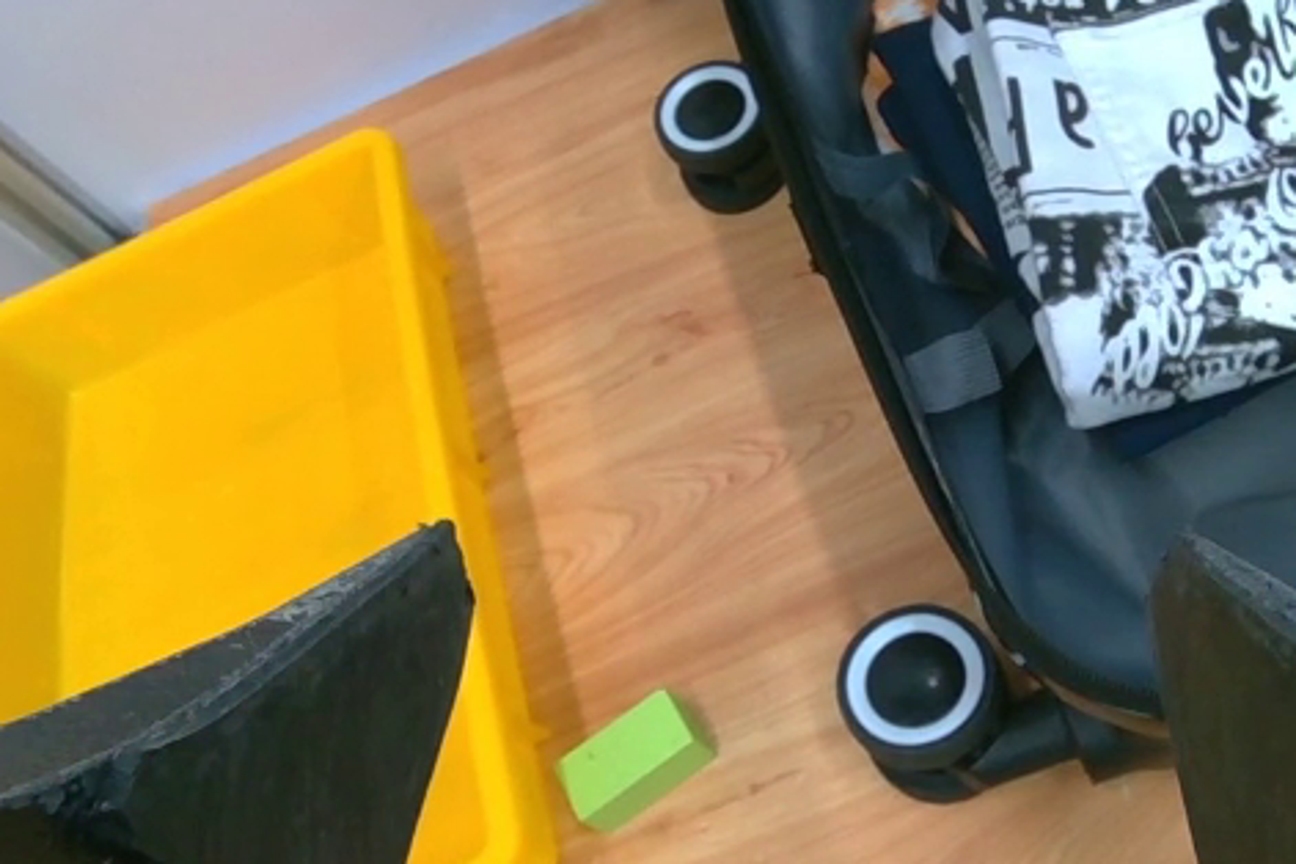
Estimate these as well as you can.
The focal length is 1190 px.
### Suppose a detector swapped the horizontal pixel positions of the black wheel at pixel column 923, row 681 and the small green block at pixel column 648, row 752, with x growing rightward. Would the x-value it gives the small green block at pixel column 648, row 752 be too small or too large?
too large

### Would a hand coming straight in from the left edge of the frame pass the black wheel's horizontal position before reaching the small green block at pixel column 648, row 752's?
no

